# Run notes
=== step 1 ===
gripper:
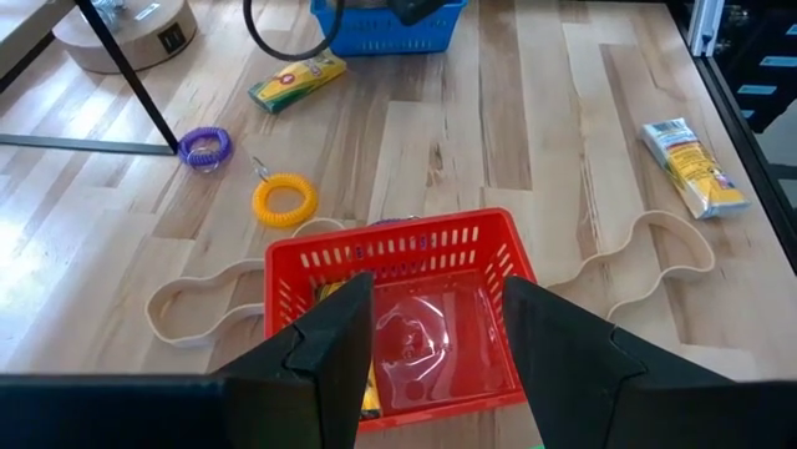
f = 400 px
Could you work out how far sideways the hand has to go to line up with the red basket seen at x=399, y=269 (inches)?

left: 0.5 inches

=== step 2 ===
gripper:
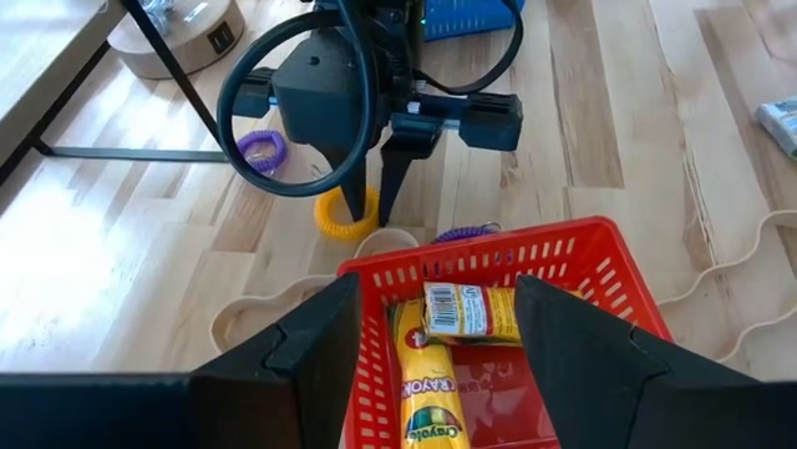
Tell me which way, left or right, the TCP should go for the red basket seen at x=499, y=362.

right

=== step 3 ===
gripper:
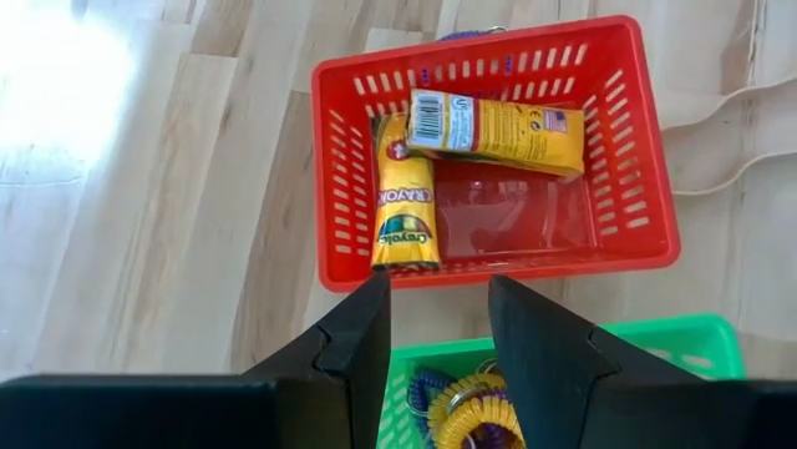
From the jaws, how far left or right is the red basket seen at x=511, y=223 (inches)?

right: 2.0 inches

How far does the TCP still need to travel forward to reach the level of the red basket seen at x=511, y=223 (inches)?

4.6 inches

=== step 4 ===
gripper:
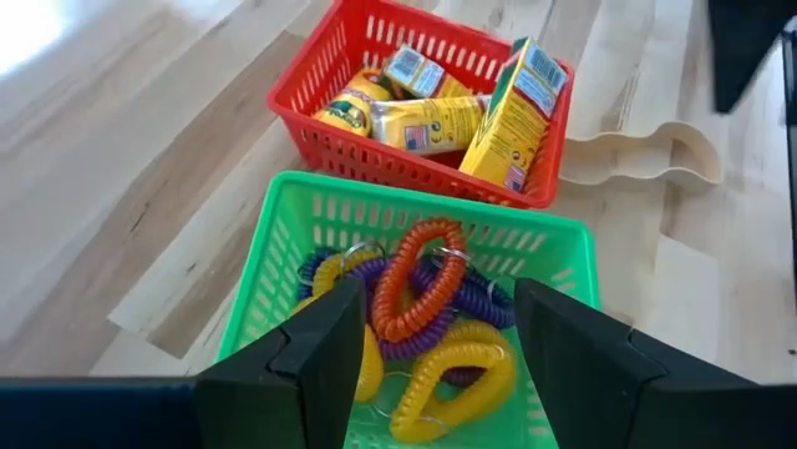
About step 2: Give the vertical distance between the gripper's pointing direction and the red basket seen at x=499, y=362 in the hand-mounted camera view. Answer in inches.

down: 3.9 inches

